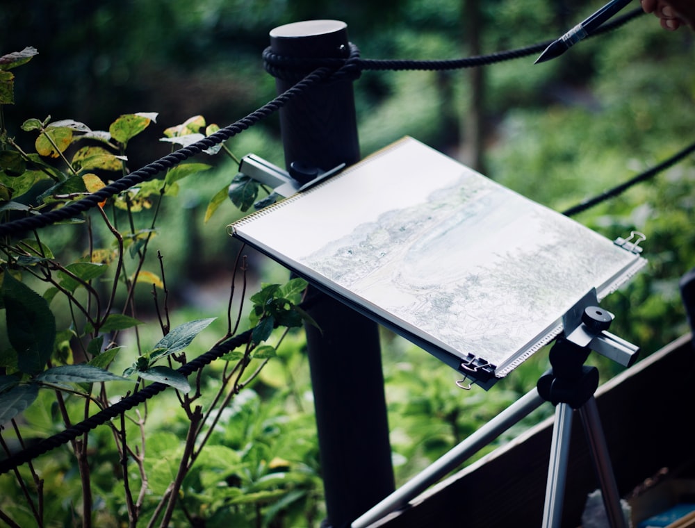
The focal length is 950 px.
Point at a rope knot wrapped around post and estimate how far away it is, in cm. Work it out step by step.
Pixel: (313, 64)
Endpoints: (263, 65), (361, 65)
Apparent size = 361 - 263 = 98 px
Actual size: about 12.4 cm
Depth = focal length * actual size / apparent size = 950 * 12.4 / 98 = 120.2 cm
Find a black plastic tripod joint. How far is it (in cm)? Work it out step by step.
Pixel: (573, 362)
Endpoints: (556, 404), (598, 307)
Apparent size = sqrt((598 - 556)^2 + (404 - 307)^2) = 106 px
Actual size: about 12.2 cm
Depth = focal length * actual size / apparent size = 950 * 12.2 / 106 = 109.3 cm
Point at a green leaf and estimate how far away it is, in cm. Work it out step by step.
Pixel: (78, 374)
Endpoints: (37, 376), (126, 378)
Apparent size = sqrt((126 - 37)^2 + (378 - 376)^2) = 89 px
Actual size: about 9.5 cm
Depth = focal length * actual size / apparent size = 950 * 9.5 / 89 = 101.4 cm
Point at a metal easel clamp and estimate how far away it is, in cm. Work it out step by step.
Pixel: (282, 176)
Endpoints: (239, 171), (342, 169)
Apparent size = sqrt((342 - 239)^2 + (171 - 169)^2) = 103 px
Actual size: about 13.2 cm
Depth = focal length * actual size / apparent size = 950 * 13.2 / 103 = 121.7 cm
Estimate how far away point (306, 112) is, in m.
1.236
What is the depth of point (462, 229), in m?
1.204
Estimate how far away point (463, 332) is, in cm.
106.1
